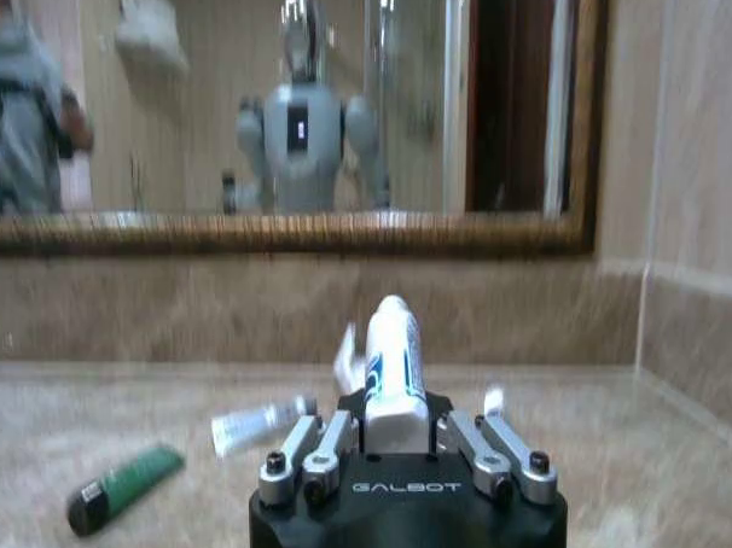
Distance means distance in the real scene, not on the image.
how far the spot at (x=128, y=423) from the spot at (x=604, y=193)
A rough figure will do. 0.69 m
Depth-wise, how much farther is the spot at (x=604, y=193) than the spot at (x=128, y=423)? A rough figure will do. 0.11 m
Can you tell me which is farther away, the spot at (x=220, y=491) or the spot at (x=462, y=324)? The spot at (x=462, y=324)
Could you estimate how far the spot at (x=325, y=291) is from the camera? A rough figure will do. 0.60 m
Of the spot at (x=611, y=128) and the spot at (x=12, y=474), is the latter farther from the camera? Yes or no? No
Any idea how far the spot at (x=12, y=474) is from the spot at (x=462, y=324)? A rough figure will do. 0.54 m
I'm wondering how far the spot at (x=325, y=291) is from the spot at (x=220, y=491). A rough figure will do. 0.28 m
